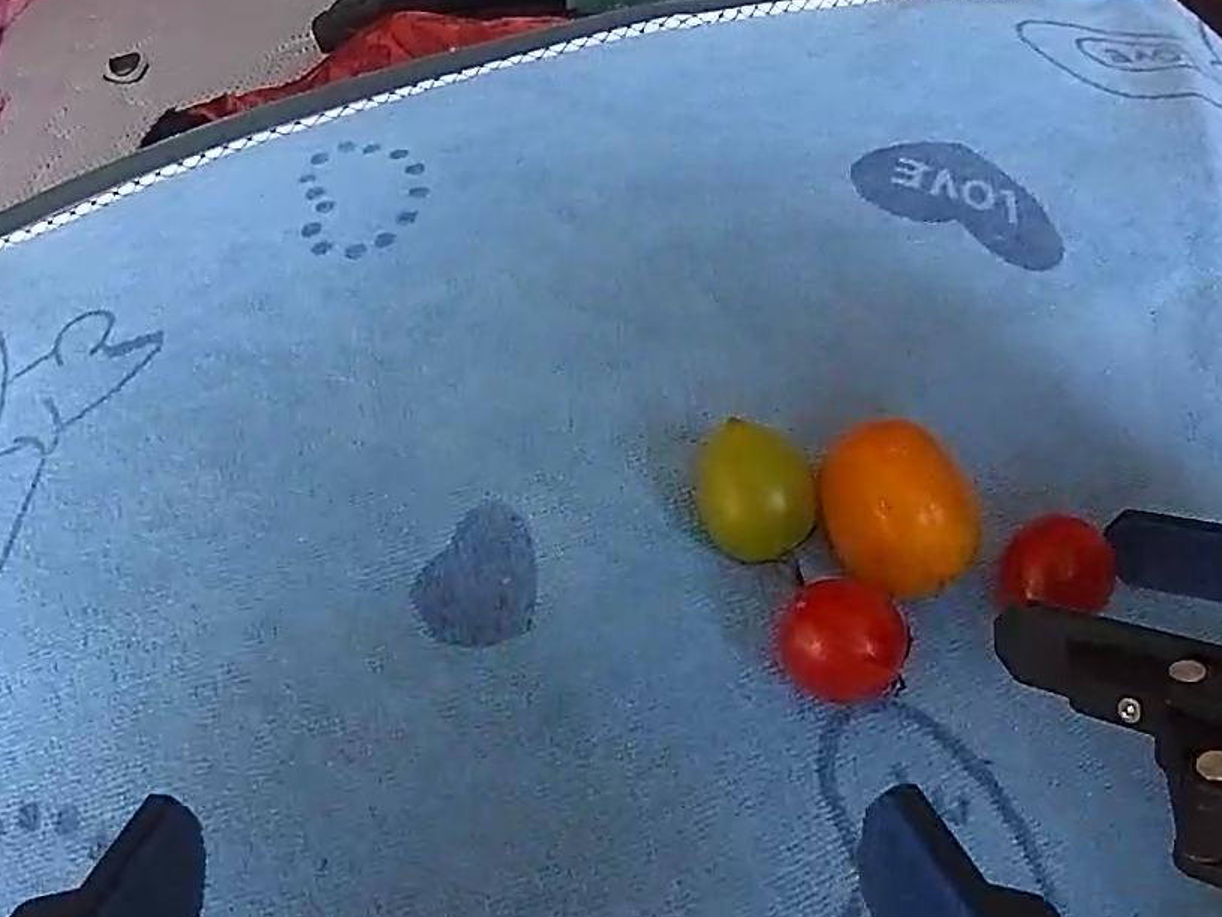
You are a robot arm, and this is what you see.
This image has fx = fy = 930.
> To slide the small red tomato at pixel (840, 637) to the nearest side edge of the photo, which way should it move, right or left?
right
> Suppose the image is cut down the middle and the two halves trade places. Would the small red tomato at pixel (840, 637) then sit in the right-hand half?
no
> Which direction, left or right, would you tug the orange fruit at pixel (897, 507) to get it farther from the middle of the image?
right
